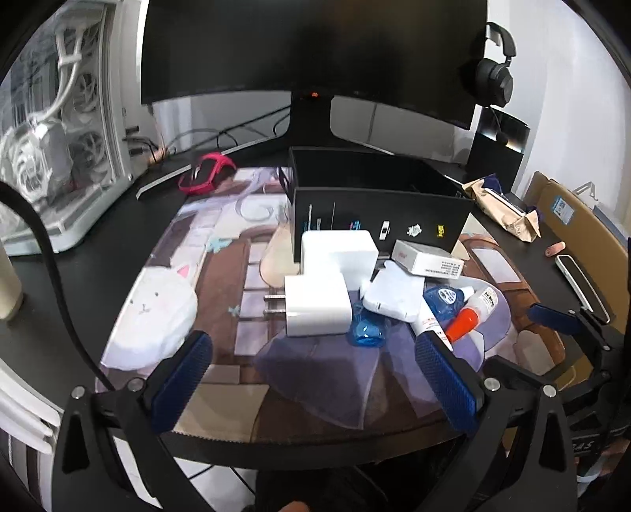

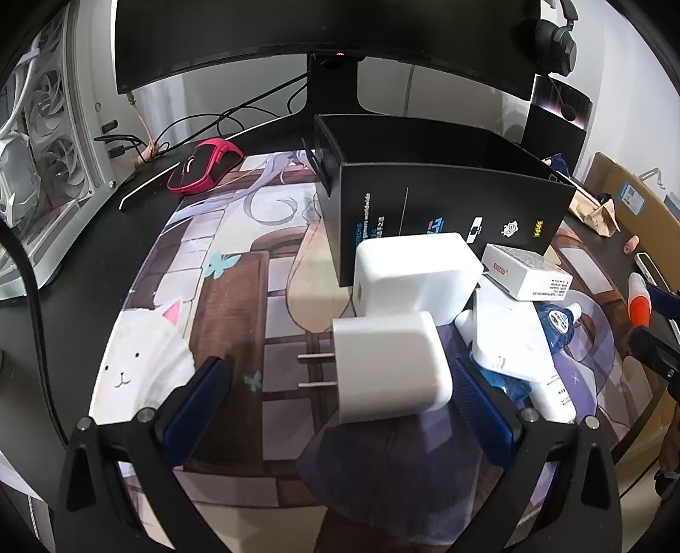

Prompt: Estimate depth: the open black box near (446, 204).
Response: 4.6 inches.

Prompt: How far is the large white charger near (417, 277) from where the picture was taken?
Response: 3.9 inches.

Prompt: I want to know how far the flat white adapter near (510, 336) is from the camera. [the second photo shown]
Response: 3.8 inches.

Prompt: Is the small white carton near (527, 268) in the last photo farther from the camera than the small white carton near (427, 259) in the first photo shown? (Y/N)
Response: N.

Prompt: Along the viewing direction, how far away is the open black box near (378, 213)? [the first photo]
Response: 7.6 inches.

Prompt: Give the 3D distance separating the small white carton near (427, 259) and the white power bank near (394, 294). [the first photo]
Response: 1.9 inches.

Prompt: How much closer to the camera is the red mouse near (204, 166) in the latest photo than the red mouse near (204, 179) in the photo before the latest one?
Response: 3.0 inches.

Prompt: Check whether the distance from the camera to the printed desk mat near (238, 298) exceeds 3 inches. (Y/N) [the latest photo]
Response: Y.

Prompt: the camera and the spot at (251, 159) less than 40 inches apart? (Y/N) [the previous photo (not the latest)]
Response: Y.

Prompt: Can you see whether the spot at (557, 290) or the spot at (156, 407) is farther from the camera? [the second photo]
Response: The spot at (557, 290).

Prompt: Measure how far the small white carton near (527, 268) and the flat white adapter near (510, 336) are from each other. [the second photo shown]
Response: 1.6 inches.

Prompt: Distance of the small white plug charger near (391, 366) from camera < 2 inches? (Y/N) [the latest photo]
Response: N.

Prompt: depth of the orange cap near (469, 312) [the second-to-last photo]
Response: 6.2 inches.

